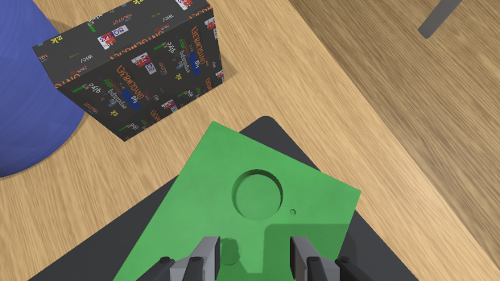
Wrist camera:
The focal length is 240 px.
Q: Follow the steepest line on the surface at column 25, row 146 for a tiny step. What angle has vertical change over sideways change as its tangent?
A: ~86 deg
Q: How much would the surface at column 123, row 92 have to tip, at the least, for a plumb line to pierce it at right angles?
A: ~90 deg
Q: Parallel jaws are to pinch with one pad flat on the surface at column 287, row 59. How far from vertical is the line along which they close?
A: ~0 deg
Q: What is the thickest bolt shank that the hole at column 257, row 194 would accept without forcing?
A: ~4cm
